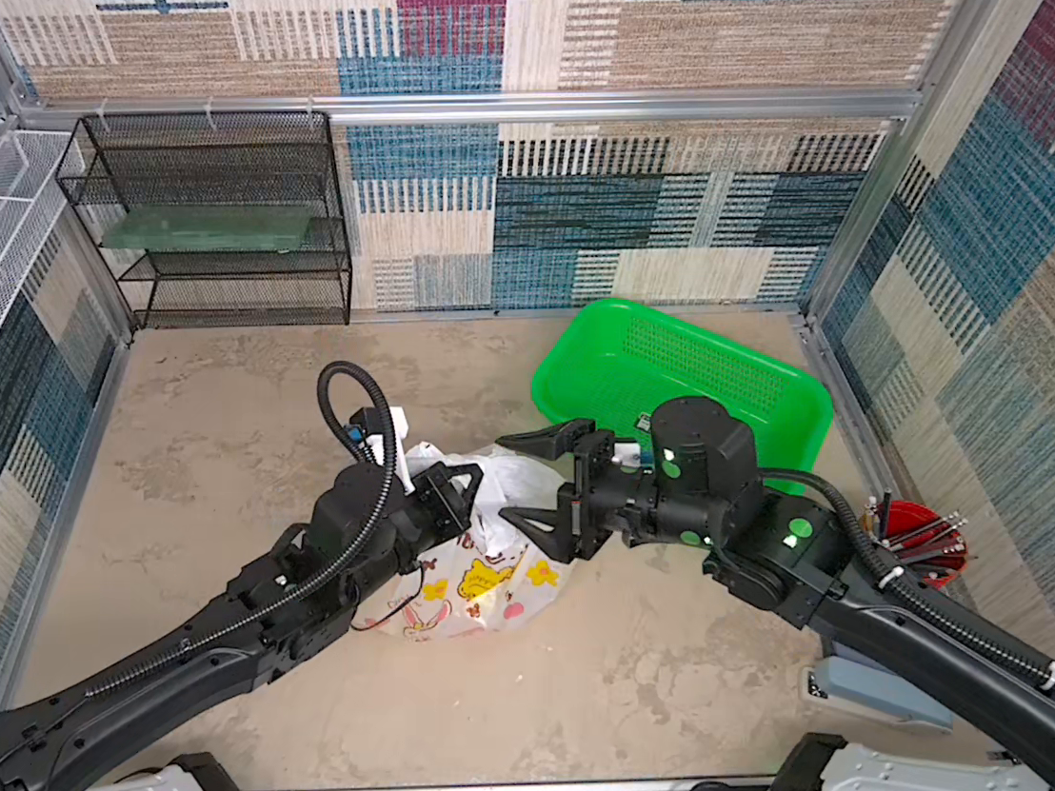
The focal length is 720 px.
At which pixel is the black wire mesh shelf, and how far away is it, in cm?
(210, 217), 109.1 cm
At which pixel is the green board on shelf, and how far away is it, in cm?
(176, 227), 100.1 cm
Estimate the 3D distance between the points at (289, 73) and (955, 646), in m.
0.91
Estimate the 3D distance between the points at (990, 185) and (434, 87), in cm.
69.2
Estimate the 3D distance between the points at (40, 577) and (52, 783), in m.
0.66
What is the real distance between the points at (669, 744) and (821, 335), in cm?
77.8
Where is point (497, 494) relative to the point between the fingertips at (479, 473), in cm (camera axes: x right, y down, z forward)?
1.8, 2.0, -1.0
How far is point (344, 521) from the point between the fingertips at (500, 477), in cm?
18.8
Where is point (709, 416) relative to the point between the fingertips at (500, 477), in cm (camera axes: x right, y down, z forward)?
14.2, -6.4, -15.0
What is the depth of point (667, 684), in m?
0.85
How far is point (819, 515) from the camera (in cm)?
52.2
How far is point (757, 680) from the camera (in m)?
0.85
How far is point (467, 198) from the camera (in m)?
1.11
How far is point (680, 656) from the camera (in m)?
0.87
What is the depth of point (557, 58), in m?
0.93
